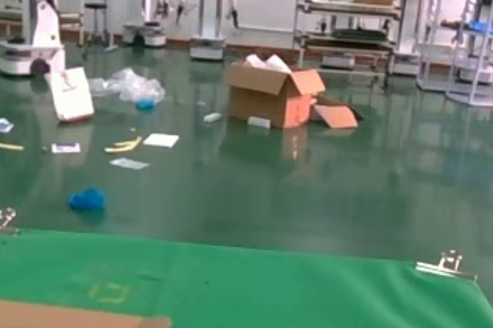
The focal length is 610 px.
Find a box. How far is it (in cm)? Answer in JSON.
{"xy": [279, 97], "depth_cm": 423.8}
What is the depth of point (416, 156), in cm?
401.1
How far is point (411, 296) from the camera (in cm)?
72.1
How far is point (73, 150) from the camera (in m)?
3.46
